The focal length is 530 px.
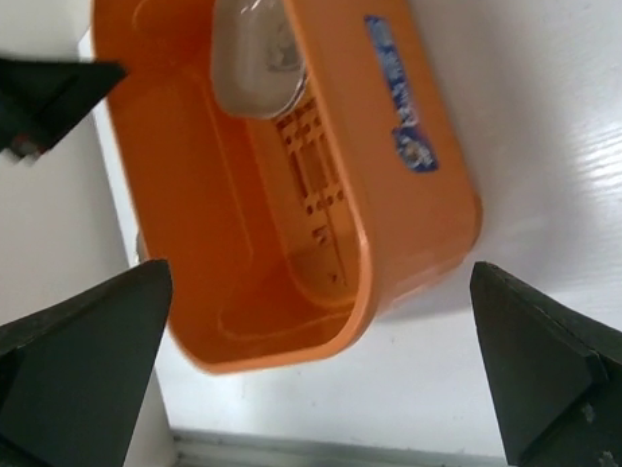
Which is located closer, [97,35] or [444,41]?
[444,41]

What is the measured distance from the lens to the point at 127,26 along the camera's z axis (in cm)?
52.0

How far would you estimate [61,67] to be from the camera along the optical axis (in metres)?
0.377

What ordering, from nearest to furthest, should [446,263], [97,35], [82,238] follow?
[446,263]
[97,35]
[82,238]

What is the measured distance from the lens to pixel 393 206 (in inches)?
12.28

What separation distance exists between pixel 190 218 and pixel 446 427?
12.27 inches

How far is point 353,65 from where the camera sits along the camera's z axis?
32.4cm

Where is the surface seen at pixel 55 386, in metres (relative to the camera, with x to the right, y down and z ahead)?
(-0.044, 0.026, 0.095)

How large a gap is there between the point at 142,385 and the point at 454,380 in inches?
15.28

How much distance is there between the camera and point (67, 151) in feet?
3.190

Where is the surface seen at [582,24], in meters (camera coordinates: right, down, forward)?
(0.183, -0.141, 0.338)

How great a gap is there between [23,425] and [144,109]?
0.477 metres

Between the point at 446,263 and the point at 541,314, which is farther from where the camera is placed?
the point at 446,263

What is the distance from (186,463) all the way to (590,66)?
872 millimetres

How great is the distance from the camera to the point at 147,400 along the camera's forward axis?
0.953 meters

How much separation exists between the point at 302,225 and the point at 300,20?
0.279 metres

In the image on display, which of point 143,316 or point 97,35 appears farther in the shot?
point 97,35

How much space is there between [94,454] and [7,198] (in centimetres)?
92.1

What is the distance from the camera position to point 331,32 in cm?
31.8

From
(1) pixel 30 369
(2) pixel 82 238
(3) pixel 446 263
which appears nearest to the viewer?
(1) pixel 30 369

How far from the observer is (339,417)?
0.594 m

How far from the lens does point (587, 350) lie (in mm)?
83

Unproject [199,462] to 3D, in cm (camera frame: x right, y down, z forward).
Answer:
(-18.0, 37.3, 89.0)
